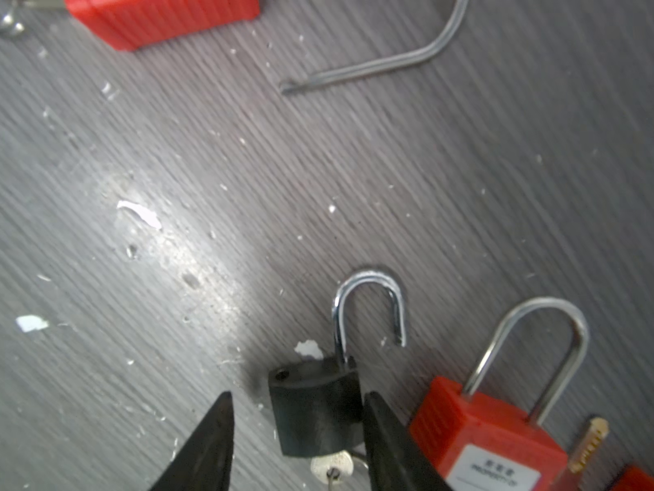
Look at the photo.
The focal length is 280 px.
Operator: Please tell me the depth of the black padlock at (315, 408) as seen from the camera. Use metres. Digits only.
Robot: 0.092
Operator: Out of the spot at pixel (173, 472) and the spot at pixel (410, 427), which is closer in?
Robot: spot at pixel (173, 472)
Operator: The spot at pixel (223, 271) — depth, in metres? Digits only.
Robot: 0.095
Operator: Judging from the image, how far is the black padlock at (315, 408) from the spot at pixel (104, 315), in metres? Digits only.
Robot: 0.083
Operator: How far into the scene is the spot at pixel (138, 113), counting from the camera, in metres? Digits only.
Robot: 0.084
Operator: The spot at pixel (328, 70) — depth, in metres? Digits only.
Robot: 0.086
Operator: The spot at pixel (138, 113) is how far from the spot at pixel (223, 271), in metres? Digits only.
Robot: 0.055
